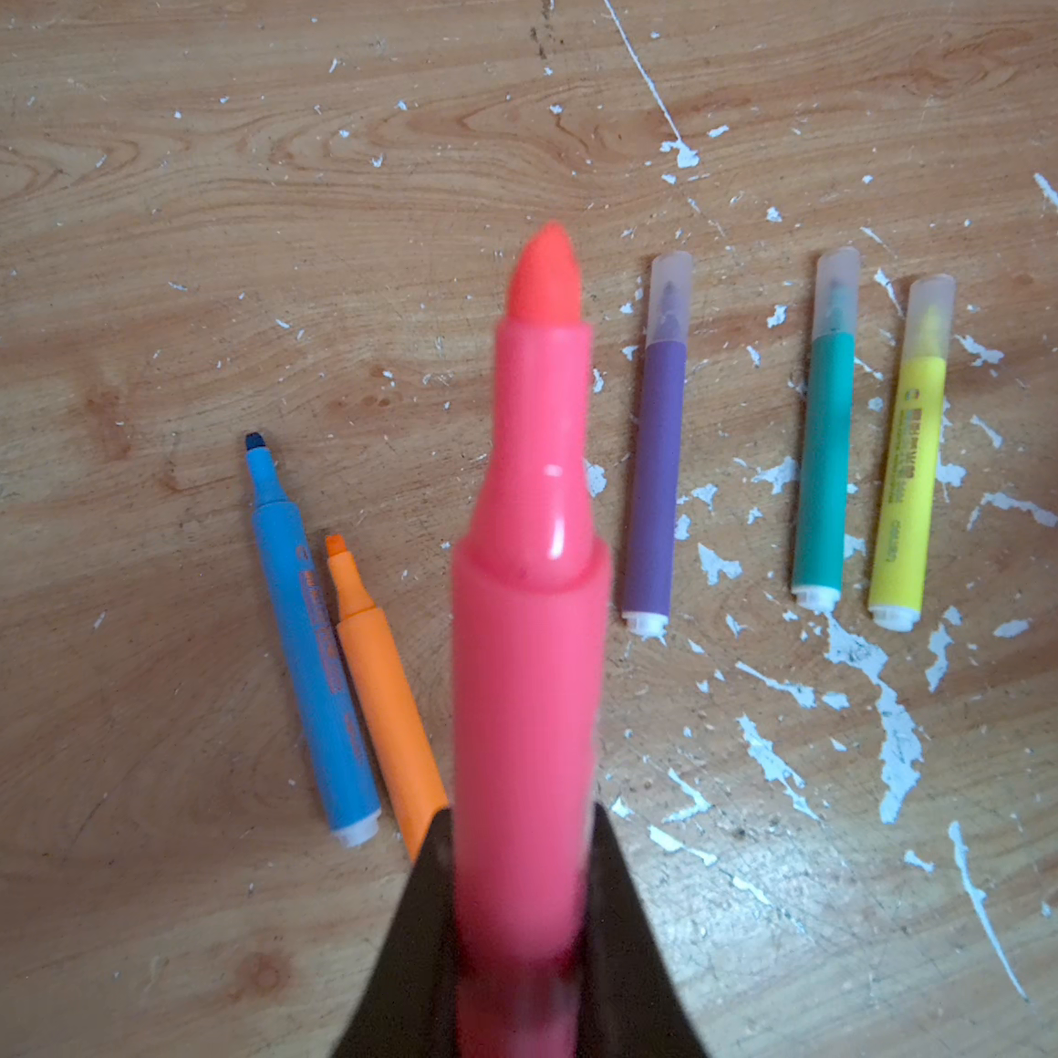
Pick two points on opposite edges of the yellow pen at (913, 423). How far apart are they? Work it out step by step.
Real size: about 13.4 cm
Edge pixels: (892, 630), (928, 278)
Size in pixels = sqrt((928 - 892)^2 + (630 - 278)^2) = 354 px
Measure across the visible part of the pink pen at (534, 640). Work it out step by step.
Real size: about 1.4 cm
Edge pixels: (453, 640), (603, 640)
Size in pixels = 603 - 453 = 150 px
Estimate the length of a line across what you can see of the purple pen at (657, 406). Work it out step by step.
Real size: about 13.4 cm
Edge pixels: (643, 637), (668, 252)
Size in pixels = sqrt((668 - 643)^2 + (637 - 252)^2) = 386 px
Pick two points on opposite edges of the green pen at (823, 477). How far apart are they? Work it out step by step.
Real size: about 13.4 cm
Edge pixels: (815, 611), (839, 249)
Size in pixels = sqrt((839 - 815)^2 + (611 - 249)^2) = 363 px
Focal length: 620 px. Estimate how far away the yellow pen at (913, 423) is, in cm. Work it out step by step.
Depth = focal length * real size / size in pixels = 620 * 13.4 / 354 = 23.5 cm
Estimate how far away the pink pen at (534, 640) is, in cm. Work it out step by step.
Depth = focal length * real size / size in pixels = 620 * 1.4 / 150 = 5.8 cm
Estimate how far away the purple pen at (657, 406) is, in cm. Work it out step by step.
Depth = focal length * real size / size in pixels = 620 * 13.4 / 386 = 21.5 cm
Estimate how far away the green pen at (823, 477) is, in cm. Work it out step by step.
Depth = focal length * real size / size in pixels = 620 * 13.4 / 363 = 22.9 cm
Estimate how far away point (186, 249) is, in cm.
22.7
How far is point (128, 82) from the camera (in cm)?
24.1
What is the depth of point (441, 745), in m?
0.197
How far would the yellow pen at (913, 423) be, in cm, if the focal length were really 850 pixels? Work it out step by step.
Depth = focal length * real size / size in pixels = 850 * 13.4 / 354 = 32.2 cm
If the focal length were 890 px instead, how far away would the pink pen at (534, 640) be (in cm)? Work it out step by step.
Depth = focal length * real size / size in pixels = 890 * 1.4 / 150 = 8.3 cm
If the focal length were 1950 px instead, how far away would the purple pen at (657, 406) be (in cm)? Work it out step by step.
Depth = focal length * real size / size in pixels = 1950 * 13.4 / 386 = 67.7 cm
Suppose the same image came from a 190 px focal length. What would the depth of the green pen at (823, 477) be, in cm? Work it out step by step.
Depth = focal length * real size / size in pixels = 190 * 13.4 / 363 = 7.0 cm
